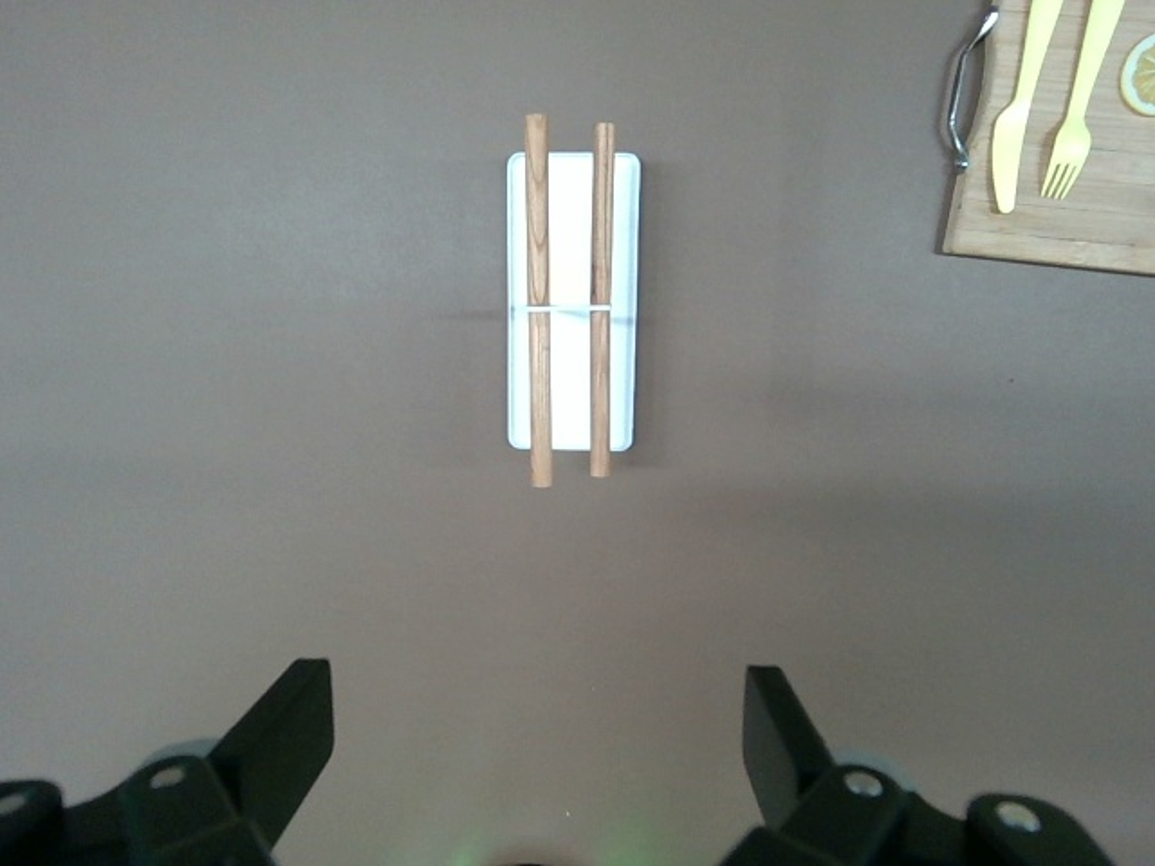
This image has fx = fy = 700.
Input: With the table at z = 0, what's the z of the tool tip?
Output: about 44.2 cm
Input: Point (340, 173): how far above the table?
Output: about 0.0 cm
